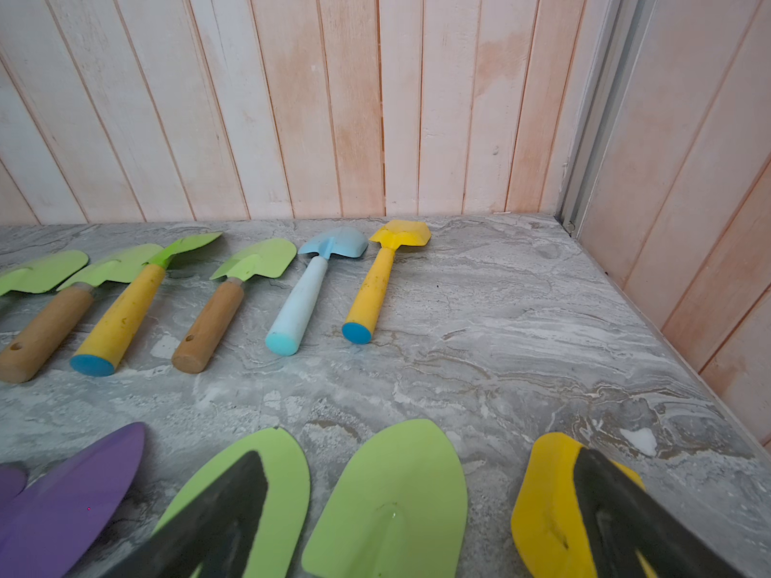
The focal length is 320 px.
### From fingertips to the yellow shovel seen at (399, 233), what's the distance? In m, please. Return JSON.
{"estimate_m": 0.283}

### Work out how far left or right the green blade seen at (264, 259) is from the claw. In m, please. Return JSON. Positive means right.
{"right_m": -0.170}

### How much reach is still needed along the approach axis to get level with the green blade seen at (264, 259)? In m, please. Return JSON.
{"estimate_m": 0.251}

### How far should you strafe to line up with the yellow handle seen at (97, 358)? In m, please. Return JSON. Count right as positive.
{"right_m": -0.238}

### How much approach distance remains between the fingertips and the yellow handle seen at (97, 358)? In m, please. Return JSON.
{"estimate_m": 0.122}

